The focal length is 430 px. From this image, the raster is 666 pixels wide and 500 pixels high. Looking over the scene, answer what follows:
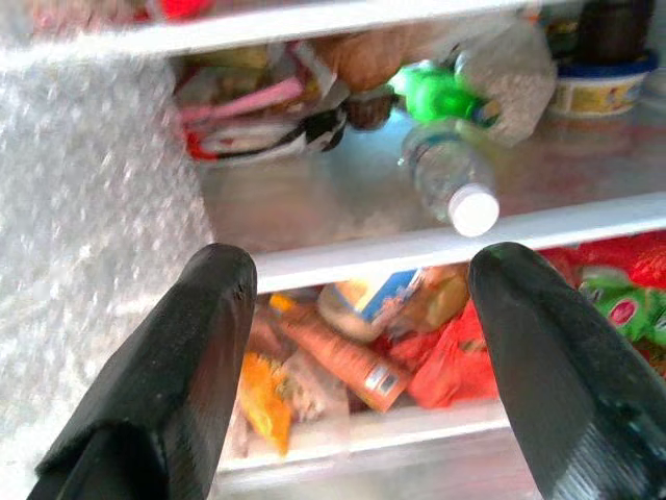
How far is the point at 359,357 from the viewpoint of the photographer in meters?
0.418

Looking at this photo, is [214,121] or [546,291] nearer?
[546,291]

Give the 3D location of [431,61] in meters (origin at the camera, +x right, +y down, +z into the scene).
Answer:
(0.109, -0.216, 0.489)

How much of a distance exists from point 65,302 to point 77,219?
0.108ft

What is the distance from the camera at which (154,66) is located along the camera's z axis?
6.91 inches

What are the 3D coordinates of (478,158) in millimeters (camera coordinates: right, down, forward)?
(107, -68, 321)

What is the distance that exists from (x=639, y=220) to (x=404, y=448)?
0.280 m

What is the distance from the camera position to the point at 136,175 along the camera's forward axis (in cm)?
18.0

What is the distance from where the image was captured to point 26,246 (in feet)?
0.492

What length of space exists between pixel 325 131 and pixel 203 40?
0.863 ft

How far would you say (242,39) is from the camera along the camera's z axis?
196mm

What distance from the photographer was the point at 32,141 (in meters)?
0.147

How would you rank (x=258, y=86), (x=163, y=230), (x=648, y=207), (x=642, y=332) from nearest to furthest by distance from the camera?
(x=163, y=230), (x=648, y=207), (x=642, y=332), (x=258, y=86)

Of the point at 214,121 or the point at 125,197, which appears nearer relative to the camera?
the point at 125,197

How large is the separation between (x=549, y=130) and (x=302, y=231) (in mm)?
309

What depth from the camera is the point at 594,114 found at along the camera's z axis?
0.475 meters

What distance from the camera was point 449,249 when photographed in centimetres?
28.6

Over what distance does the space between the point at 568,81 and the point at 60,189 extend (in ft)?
1.658

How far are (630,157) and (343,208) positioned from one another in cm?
26.8

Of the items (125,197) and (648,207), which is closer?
(125,197)

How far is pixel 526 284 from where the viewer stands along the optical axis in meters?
0.079

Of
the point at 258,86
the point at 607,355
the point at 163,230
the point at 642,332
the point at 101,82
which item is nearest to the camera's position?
the point at 607,355

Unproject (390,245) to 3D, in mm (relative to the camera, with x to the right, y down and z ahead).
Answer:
(38, -2, 299)
